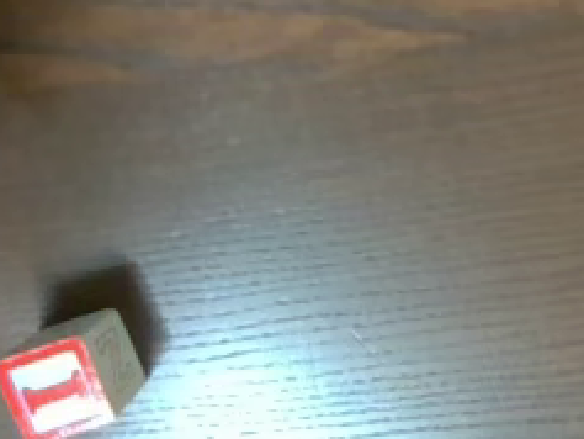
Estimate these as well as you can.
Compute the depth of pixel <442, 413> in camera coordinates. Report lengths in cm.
28.3 cm
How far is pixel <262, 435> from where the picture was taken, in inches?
11.6 in
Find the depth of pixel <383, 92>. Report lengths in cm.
26.4 cm
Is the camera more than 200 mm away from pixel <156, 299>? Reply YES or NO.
YES
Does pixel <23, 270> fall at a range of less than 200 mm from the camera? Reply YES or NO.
NO
